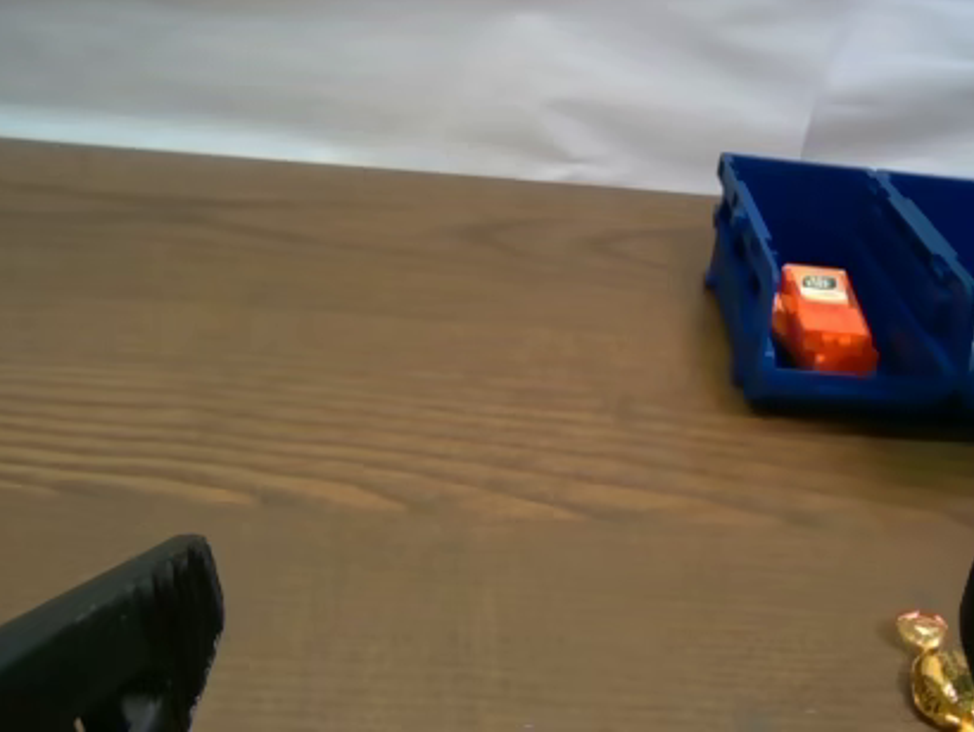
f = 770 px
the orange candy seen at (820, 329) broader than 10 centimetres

No.

